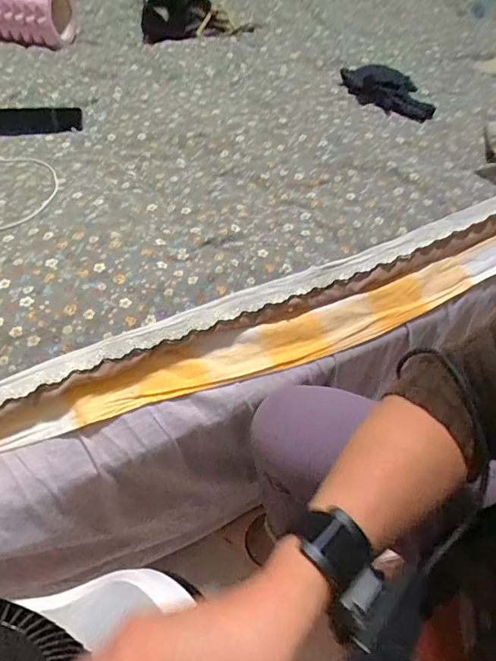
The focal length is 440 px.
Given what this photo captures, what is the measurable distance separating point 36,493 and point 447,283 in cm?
56.8

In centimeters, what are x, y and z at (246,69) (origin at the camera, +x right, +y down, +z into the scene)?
(-0.2, -50.7, 85.5)

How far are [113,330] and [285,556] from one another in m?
0.302

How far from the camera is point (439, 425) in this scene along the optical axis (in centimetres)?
30.7

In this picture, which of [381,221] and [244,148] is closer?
[381,221]

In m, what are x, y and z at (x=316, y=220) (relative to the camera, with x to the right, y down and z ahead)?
(0.092, -0.146, 0.588)

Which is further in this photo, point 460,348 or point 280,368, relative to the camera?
point 280,368

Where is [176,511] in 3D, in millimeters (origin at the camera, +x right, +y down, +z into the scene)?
(-105, 264, 643)

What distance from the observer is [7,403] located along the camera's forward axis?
43.1 cm

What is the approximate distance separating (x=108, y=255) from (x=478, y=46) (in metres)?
0.903

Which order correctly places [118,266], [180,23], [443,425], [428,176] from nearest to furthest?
[443,425]
[118,266]
[428,176]
[180,23]

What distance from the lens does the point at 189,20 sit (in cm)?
100.0

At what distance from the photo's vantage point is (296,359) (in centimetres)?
54.8

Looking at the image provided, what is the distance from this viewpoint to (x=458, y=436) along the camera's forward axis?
1.015ft

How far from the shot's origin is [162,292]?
0.492 m

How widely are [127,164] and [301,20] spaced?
0.606 m

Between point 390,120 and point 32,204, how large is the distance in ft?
1.831

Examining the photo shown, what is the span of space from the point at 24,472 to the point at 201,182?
43.7 cm

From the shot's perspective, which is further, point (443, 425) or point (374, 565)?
point (443, 425)

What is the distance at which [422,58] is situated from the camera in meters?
0.878

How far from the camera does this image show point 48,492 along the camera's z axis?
1.494ft

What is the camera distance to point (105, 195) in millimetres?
585

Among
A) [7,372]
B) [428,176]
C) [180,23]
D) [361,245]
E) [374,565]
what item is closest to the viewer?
[374,565]
